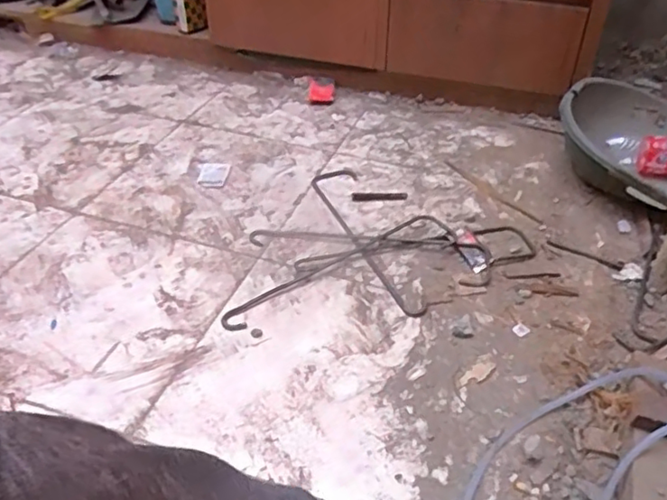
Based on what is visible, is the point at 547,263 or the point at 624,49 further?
the point at 624,49

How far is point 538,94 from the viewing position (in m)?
1.467

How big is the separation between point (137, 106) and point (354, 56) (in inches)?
22.45

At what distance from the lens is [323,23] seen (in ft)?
5.159

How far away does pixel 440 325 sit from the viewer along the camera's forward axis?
0.985 meters

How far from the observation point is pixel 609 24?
1801 millimetres

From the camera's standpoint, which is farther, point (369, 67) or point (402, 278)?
point (369, 67)

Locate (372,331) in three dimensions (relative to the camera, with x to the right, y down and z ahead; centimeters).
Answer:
(6.4, 13.3, 98.1)

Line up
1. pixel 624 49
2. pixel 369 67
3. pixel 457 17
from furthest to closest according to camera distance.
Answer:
pixel 624 49 > pixel 369 67 > pixel 457 17

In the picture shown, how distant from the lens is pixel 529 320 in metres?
0.987

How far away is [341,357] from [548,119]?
0.909 metres

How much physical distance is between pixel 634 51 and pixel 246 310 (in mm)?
1495

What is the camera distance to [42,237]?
1179mm

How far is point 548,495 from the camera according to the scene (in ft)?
2.500

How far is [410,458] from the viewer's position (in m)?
0.805

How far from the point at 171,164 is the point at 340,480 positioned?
2.785 ft

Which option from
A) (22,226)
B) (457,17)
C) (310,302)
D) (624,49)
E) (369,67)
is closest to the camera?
(310,302)

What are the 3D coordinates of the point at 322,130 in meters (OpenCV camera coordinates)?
(-0.026, -0.291, 1.473)

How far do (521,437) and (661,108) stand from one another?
1.060 metres

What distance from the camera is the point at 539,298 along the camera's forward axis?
3.367ft

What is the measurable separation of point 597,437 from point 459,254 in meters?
0.404

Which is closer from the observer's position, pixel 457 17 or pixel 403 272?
pixel 403 272

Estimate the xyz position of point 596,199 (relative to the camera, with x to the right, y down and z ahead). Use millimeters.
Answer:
(549, -105, 1236)
